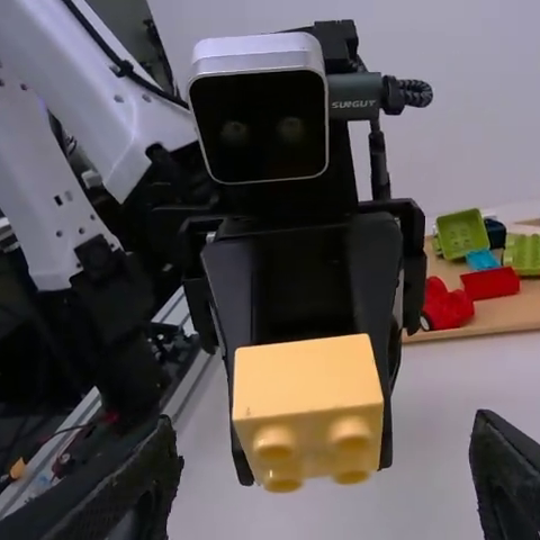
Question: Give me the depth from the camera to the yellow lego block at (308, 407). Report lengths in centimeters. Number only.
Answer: 9.3

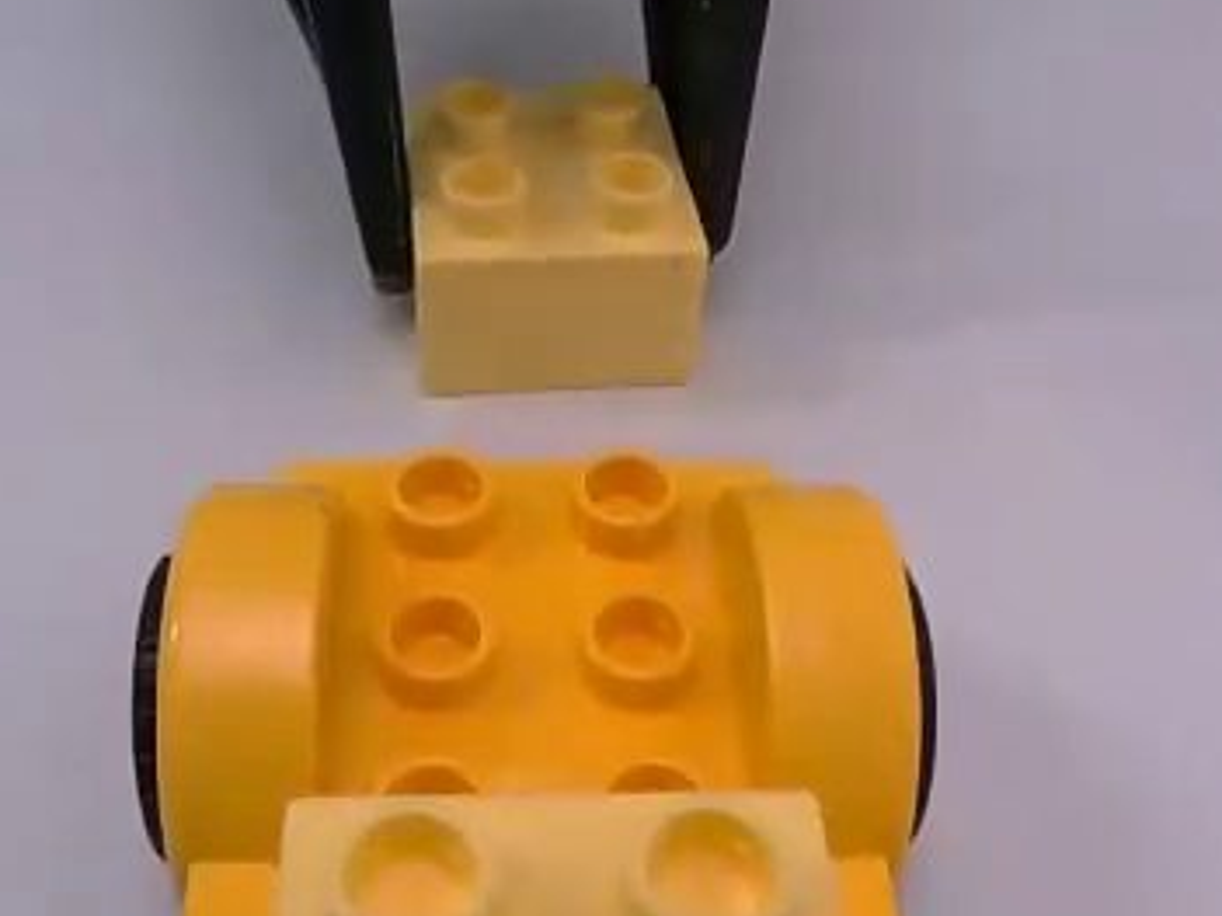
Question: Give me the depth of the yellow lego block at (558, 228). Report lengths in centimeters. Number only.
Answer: 15.1

